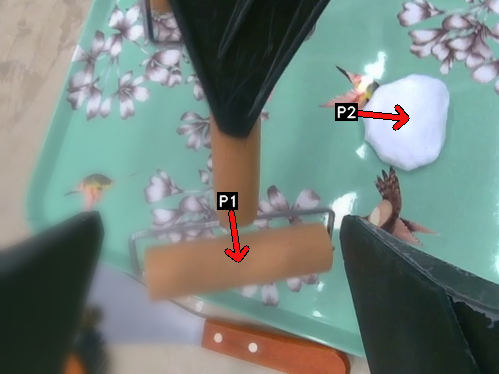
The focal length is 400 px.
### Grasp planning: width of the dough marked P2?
61 mm.

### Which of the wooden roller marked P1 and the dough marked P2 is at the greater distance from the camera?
The dough.

